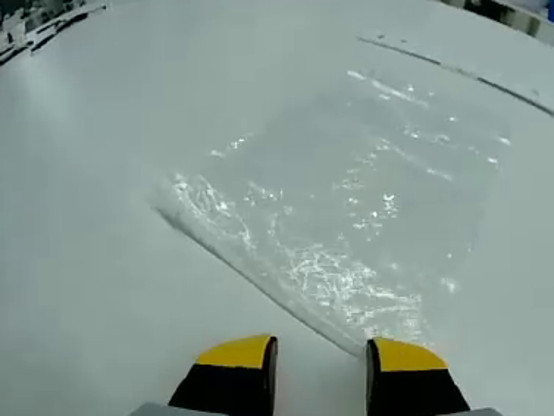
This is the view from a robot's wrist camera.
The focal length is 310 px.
Operator: Distance of the spot at pixel column 112, row 208 from the lens? Reply in plain English.
Robot: It's 7.7 in away.
Operator: What's the straight distance from the spot at pixel column 112, row 208 over to the spot at pixel column 112, row 347? Reply in plain English.
Robot: Around 3.9 in.
Operator: Which one is deeper in the image, the spot at pixel column 182, row 68 or the spot at pixel column 459, row 231? Reply in plain English.
Robot: the spot at pixel column 182, row 68
Operator: Quick sanity check: the spot at pixel column 462, row 99 more than 6 in out from the camera? True or false?
Robot: true
